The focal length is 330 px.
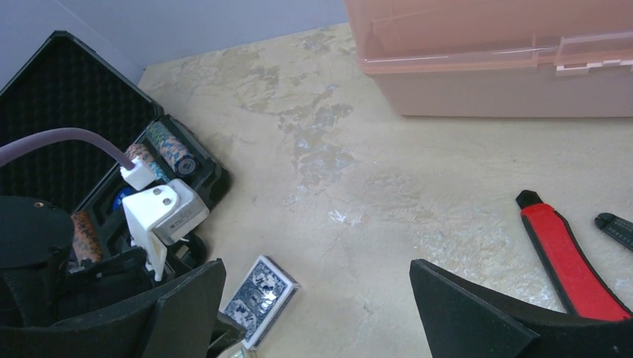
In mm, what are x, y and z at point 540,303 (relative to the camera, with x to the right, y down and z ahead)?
(196, 108, 287)

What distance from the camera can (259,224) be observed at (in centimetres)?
46.0

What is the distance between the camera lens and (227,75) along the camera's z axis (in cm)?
64.3

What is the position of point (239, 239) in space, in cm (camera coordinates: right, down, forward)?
(-11.9, 8.0, 46.4)

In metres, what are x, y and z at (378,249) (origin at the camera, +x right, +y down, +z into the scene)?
(0.064, 0.076, 0.371)

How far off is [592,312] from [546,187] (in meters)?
0.12

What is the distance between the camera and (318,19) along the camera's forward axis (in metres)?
0.57

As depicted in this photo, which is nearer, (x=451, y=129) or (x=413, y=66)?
(x=413, y=66)

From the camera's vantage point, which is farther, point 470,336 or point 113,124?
point 113,124

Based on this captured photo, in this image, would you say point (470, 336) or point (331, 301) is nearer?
point (470, 336)

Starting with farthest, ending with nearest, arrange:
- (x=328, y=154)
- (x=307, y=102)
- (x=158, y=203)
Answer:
(x=307, y=102)
(x=328, y=154)
(x=158, y=203)

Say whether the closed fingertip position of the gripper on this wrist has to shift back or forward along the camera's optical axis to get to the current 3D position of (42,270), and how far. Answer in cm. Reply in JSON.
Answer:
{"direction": "forward", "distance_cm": 3.3}

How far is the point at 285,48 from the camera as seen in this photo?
1.964 feet

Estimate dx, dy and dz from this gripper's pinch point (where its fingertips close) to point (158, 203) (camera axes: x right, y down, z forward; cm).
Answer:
(-12.2, -2.0, 9.8)

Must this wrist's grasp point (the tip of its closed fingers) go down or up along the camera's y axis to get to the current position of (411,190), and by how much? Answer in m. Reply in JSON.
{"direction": "up", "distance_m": 0.027}

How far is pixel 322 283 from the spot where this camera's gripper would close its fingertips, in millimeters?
252

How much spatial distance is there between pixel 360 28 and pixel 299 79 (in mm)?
237

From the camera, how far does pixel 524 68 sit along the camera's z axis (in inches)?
10.82

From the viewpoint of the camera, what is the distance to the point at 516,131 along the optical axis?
357mm

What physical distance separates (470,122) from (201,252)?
1.311 ft

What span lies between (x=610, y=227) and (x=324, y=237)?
0.28 metres

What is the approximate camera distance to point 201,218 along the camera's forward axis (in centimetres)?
26.4

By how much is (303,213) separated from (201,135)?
0.29m

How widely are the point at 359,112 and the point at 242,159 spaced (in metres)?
0.20

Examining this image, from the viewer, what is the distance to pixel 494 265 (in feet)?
1.03

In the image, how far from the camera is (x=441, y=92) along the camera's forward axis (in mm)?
344

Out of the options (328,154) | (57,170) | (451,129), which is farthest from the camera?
(57,170)
